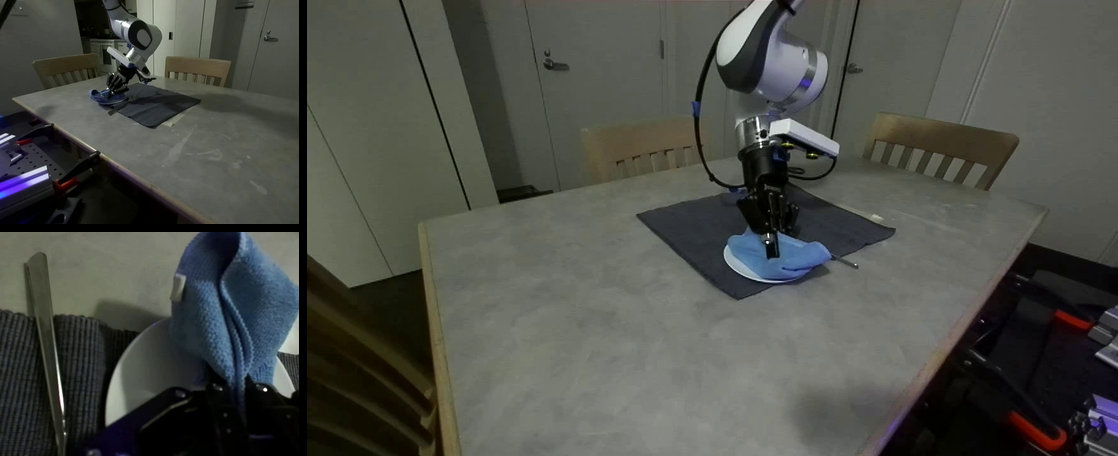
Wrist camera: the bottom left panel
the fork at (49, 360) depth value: 0.16 metres.
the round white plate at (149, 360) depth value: 0.17 metres.
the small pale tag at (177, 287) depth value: 0.14 metres.
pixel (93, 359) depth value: 0.16 metres.
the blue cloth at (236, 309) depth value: 0.14 metres.
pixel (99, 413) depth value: 0.16 metres.
